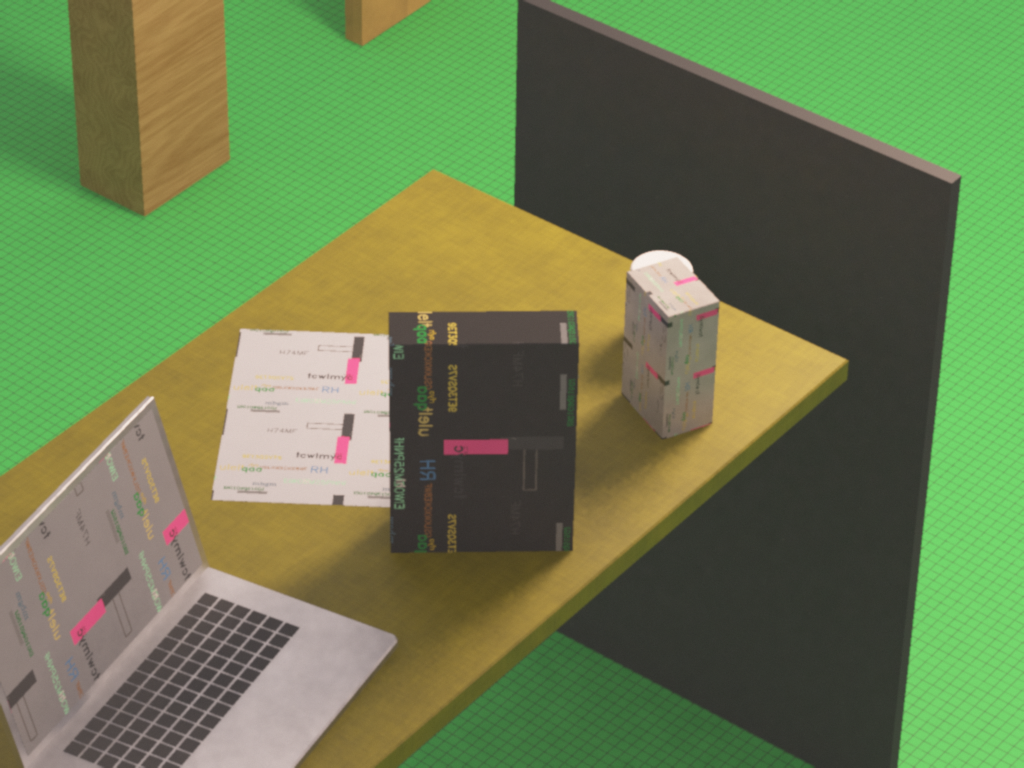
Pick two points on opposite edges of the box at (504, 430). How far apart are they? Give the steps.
Real size ≈ 18.9 cm
Endpoints: (389, 432), (576, 430)
Size in pixels = √((576 - 389)² + (432 - 430)²) = 187 px
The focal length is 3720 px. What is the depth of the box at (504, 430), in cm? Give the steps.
Distance from the camera = focal length · real size / size in pixels = 3720 · 18.9 / 187 = 376.0 cm
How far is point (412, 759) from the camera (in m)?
4.774
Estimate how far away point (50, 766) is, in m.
3.576
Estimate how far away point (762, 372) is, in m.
4.097
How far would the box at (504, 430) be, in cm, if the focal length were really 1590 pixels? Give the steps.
Distance from the camera = focal length · real size / size in pixels = 1590 · 18.9 / 187 = 160.7 cm
